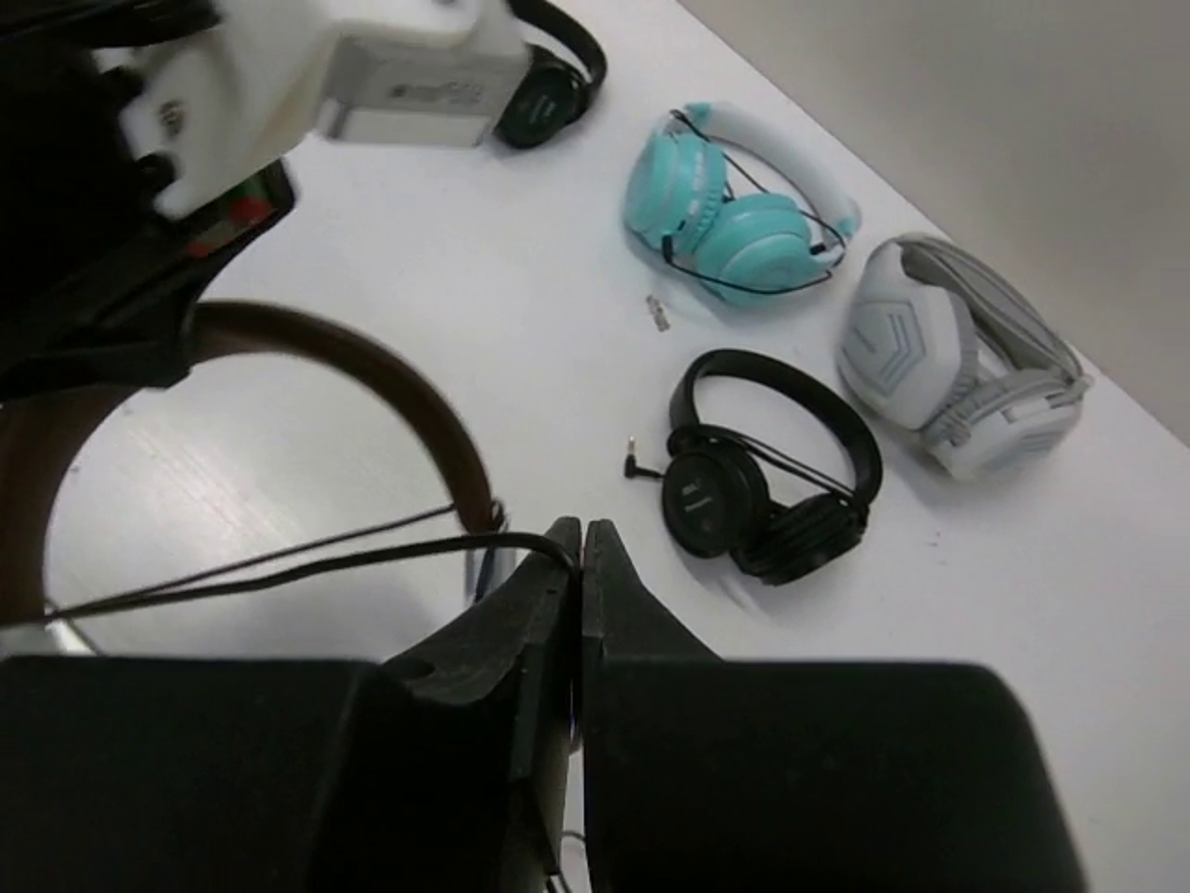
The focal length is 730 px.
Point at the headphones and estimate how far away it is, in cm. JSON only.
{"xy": [949, 352], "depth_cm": 47.4}
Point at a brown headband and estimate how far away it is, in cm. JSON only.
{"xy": [47, 428], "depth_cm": 22.1}
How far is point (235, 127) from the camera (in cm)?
13.1
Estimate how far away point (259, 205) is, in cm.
14.8
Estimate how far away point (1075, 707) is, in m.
0.50
